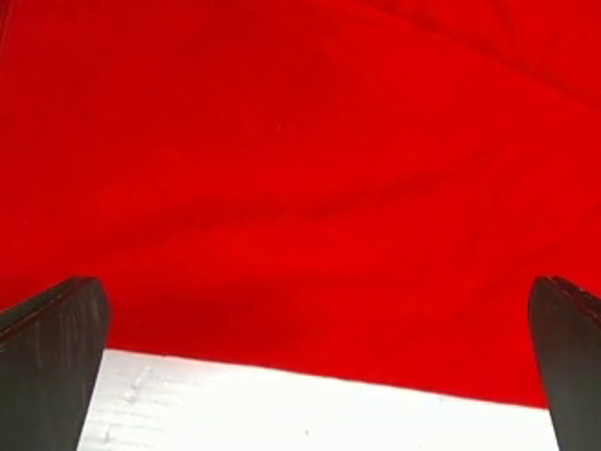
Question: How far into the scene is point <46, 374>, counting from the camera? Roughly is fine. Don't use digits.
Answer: twelve centimetres

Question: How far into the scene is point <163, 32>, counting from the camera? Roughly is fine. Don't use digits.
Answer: twenty-one centimetres

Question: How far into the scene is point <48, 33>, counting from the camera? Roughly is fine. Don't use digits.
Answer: twenty centimetres

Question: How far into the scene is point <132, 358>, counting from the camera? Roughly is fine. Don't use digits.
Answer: twenty-three centimetres

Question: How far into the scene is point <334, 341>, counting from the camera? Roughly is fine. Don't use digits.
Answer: twenty-four centimetres

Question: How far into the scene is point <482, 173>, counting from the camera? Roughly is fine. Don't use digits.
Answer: twenty-five centimetres

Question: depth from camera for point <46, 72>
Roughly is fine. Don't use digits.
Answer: twenty-one centimetres

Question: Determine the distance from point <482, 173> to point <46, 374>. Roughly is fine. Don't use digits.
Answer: seventeen centimetres

